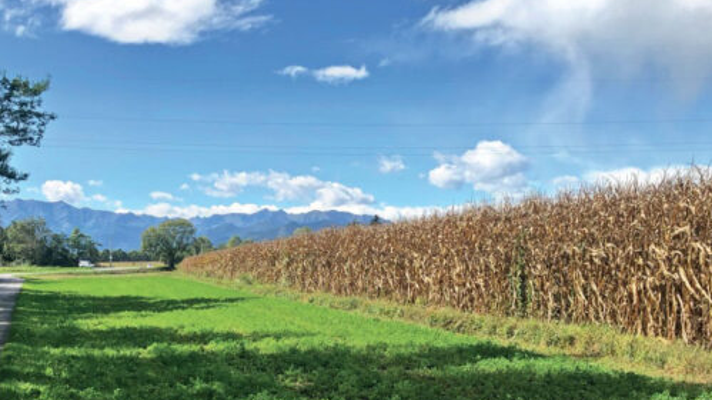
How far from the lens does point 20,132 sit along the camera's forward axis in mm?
36539

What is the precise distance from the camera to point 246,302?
79.7ft

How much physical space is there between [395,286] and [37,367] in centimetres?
1392

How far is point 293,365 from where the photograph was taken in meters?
9.77

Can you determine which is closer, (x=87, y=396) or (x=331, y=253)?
(x=87, y=396)

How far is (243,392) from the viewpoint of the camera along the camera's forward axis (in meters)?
8.06

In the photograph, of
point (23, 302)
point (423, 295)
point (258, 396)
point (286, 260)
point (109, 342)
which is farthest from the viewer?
point (286, 260)

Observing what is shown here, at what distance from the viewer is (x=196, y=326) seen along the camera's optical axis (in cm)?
1546

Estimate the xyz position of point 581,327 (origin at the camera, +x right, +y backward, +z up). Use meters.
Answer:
(5.42, -12.58, -3.08)

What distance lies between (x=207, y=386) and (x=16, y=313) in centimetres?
1510

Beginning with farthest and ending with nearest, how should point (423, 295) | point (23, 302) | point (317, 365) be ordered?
point (23, 302)
point (423, 295)
point (317, 365)

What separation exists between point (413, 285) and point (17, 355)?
13.0 meters

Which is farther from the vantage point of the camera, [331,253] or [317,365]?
[331,253]

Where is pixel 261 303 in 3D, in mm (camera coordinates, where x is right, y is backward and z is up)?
(-3959, -23476, -4422)

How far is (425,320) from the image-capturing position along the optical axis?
1690cm

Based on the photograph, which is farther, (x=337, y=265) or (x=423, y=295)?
(x=337, y=265)

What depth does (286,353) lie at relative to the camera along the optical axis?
10.9 metres

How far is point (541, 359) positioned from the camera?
1007cm

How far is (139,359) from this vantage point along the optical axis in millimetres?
10661

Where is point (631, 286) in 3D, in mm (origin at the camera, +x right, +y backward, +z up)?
(6398, -12075, -2010)

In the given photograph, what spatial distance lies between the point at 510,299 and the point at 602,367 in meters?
6.48

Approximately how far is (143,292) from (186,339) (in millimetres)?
21035

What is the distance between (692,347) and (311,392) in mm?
7587
